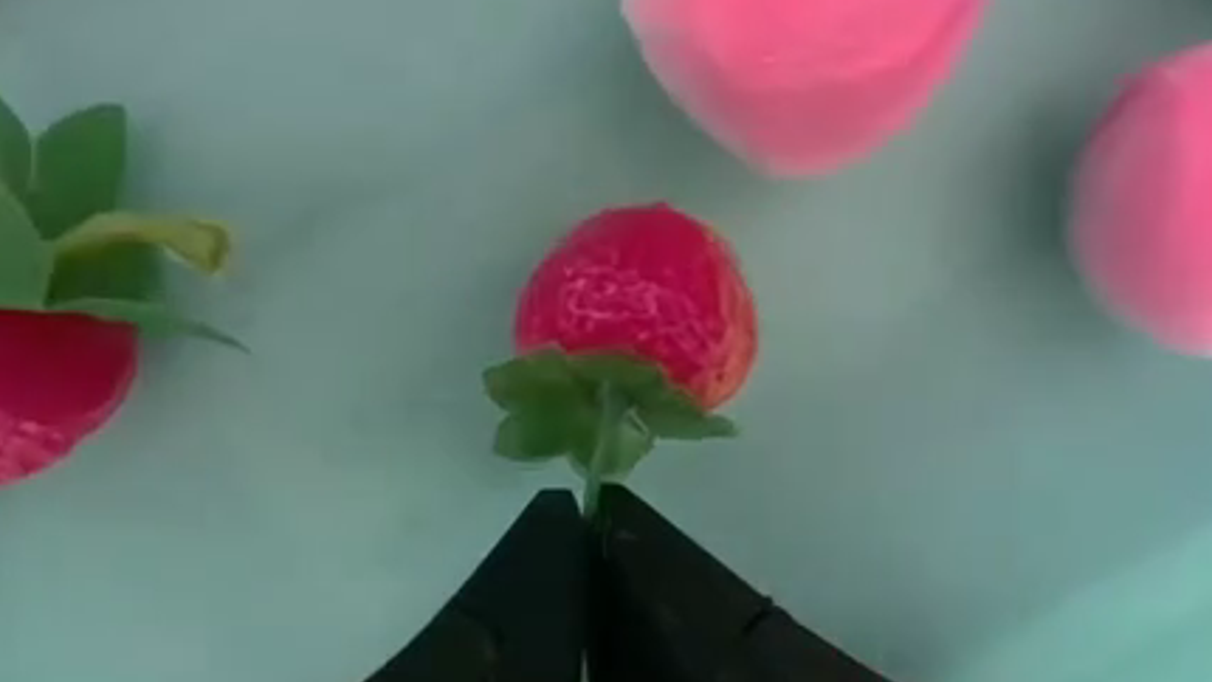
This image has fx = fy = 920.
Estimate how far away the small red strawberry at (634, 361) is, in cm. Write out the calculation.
Physical size: about 2.6 cm
Opposite edges: (520, 304), (720, 404)
Size in the image = sqrt((720 - 520)^2 + (404 - 304)^2) = 224 px
Distance = focal length * physical size / size in the image = 920 * 2.6 / 224 = 10.7 cm
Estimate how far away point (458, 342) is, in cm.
11.7
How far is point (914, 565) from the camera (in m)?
0.124
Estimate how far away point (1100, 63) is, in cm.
11.0
